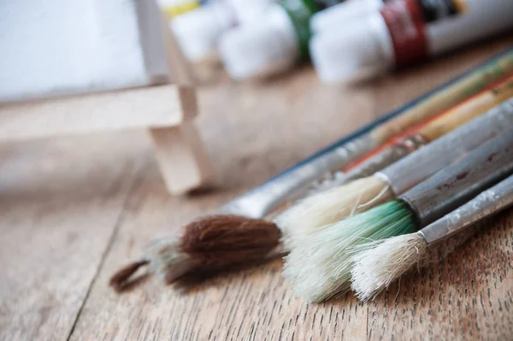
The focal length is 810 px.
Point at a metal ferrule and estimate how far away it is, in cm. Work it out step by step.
Position in the image: (297, 180)
Endpoints: (221, 212), (372, 140)
Size in the image = √((372 − 221)² + (212 − 140)²) = 167 px
Real size ≈ 3.9 cm
Distance = focal length × real size / size in the image = 810 × 3.9 / 167 = 18.9 cm
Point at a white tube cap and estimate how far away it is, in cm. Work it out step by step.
Position in the image: (260, 45)
Endpoints: (224, 65), (293, 27)
Size in the image = √((293 − 224)² + (65 − 27)²) = 79 px
Real size ≈ 2.6 cm
Distance = focal length × real size / size in the image = 810 × 2.6 / 79 = 26.7 cm
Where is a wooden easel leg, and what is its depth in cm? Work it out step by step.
Position in the image: (181, 158)
Endpoints: (168, 127), (196, 188)
Size in the image = √((196 − 168)² + (188 − 127)²) = 67 px
Real size ≈ 1.7 cm
Distance = focal length × real size / size in the image = 810 × 1.7 / 67 = 20.6 cm
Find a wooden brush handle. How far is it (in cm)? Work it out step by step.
Position in the image: (445, 98)
Endpoints: (373, 137), (511, 60)
Size in the image = √((511 − 373)² + (137 − 60)²) = 158 px
Real size ≈ 3.9 cm
Distance = focal length × real size / size in the image = 810 × 3.9 / 158 = 20.0 cm
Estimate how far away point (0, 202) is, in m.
0.23
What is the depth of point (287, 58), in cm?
26.7
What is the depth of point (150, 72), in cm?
19.0
